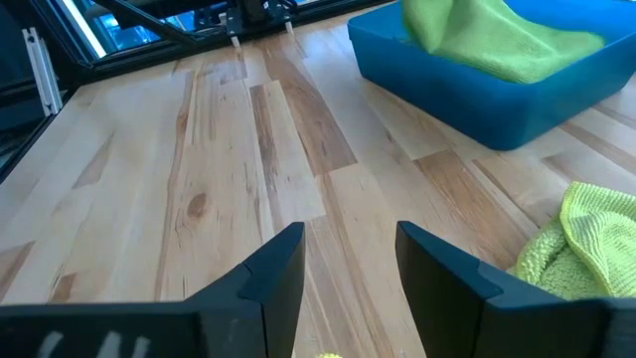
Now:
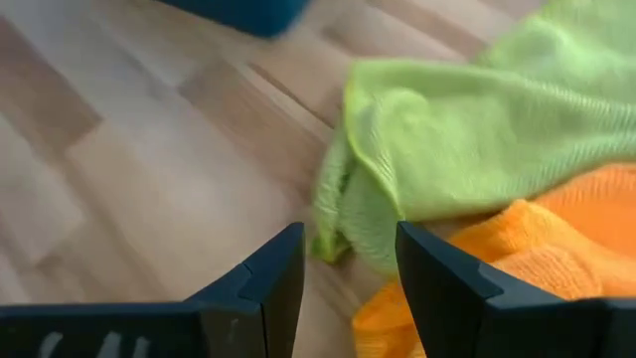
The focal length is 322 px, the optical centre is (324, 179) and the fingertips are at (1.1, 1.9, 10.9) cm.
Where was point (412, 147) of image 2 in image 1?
[625, 261]
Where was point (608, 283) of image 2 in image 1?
out of view
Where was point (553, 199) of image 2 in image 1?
out of view
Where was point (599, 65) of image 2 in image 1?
out of view
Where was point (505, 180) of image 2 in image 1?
out of view
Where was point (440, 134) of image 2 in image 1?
out of view
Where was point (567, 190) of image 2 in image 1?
out of view
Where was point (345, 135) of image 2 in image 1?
[560, 226]
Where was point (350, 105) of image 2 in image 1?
[566, 211]
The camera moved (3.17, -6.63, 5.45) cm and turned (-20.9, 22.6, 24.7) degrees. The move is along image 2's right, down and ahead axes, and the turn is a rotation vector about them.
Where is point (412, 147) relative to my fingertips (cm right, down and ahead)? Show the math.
Same point in image 1: (625, 261)
Lens distortion: small
Without the rotation = (625, 261) rotated by (20.9, -22.6, -24.7) degrees = (435, 55)
Parallax in y = 55 − 147 = -92 px
Pixels from centre = 55 − 179 = -124 px
Depth = (focal length × move down − pixels from centre × move ahead) / parallax = (322 × (-6.63) − (-124) × 5.45) / (-92) = (-2134.86 − (-675.8)) / (-92) = -1459.06 / (-92) = 15.9 cm
Right of the camera = (x − centre x) × depth / focal length = (412 − 324) × 15.9 / 322 = 4.3 cm
Down from the camera = (y − centre y) × depth / focal length = (147 − 179) × 15.9 / 322 = -1.6 cm
From the fingertips = (right, down, depth) − fingertips = (4.3, -1.6, 15.9) − (1.1, 1.9, 10.9) = (3.2, -3.5, 5.0) cm
Is that point where the fingertips would close? no
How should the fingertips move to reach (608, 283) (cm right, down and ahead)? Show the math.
Same point in image 1: out of view, so can't triangulate
Estimated depth ≈ 11.4 cm
Right of the camera = (x − centre x) × depth / focal length = (608 − 324) × 11.4 / 322 = 10.1 cm
Down from the camera = (y − centre y) × depth / focal length = (283 − 179) × 11.4 / 322 = 3.7 cm
From the fingertips = (right, down, depth) − fingertips = (10.1, 3.7, 11.4) − (1.1, 1.9, 10.9) = (9.0, 1.8, 0.5) cm
Is that point where the fingertips would close? no
